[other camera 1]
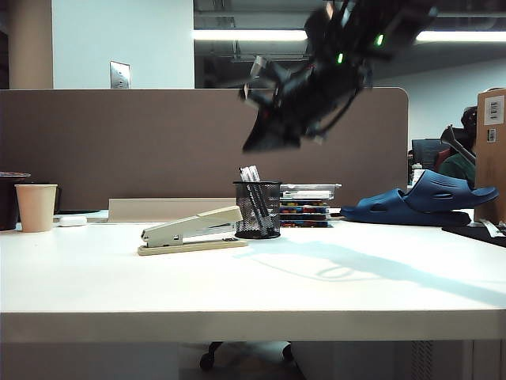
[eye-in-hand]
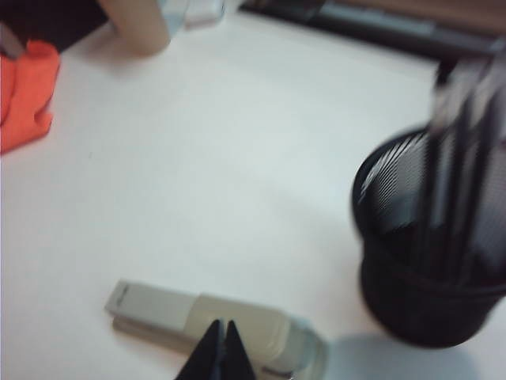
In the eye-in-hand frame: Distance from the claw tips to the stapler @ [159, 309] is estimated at 6.1 inches.
